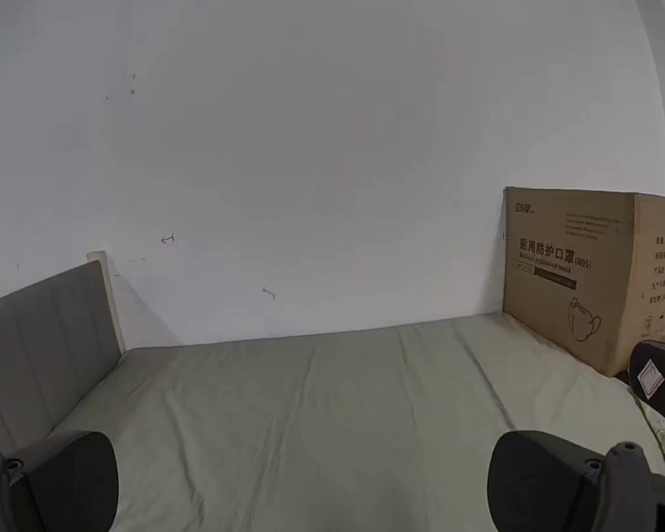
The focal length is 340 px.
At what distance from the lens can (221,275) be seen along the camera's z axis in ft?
3.63

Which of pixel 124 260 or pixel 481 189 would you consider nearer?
pixel 124 260

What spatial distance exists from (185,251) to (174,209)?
149mm

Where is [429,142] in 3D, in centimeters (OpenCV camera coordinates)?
(34.7, -43.4, 111.8)

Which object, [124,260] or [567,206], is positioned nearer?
[567,206]

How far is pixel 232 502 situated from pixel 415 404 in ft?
1.49

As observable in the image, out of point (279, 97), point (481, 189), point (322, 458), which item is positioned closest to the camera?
point (322, 458)

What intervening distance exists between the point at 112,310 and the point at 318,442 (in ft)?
2.92

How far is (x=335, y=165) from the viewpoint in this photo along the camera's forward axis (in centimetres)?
109.2

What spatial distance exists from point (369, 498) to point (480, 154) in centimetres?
115.6

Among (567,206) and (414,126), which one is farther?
(414,126)

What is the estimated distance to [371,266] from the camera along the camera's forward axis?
1.17 metres

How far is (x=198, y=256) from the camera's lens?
1.08 meters

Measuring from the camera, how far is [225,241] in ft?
3.57

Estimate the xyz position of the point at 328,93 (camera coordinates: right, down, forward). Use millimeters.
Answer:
(-6, -577, 1040)

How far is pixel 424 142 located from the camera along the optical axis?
1.12m

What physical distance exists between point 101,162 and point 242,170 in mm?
520

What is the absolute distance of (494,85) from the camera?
1099 millimetres

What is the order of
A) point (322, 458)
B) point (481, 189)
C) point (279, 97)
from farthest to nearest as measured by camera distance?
point (481, 189), point (279, 97), point (322, 458)

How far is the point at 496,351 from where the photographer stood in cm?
93.8

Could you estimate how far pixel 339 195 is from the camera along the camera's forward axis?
1.11 metres

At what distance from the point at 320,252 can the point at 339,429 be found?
0.62 meters

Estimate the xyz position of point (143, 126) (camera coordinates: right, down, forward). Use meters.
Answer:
(-0.633, -0.486, 0.968)
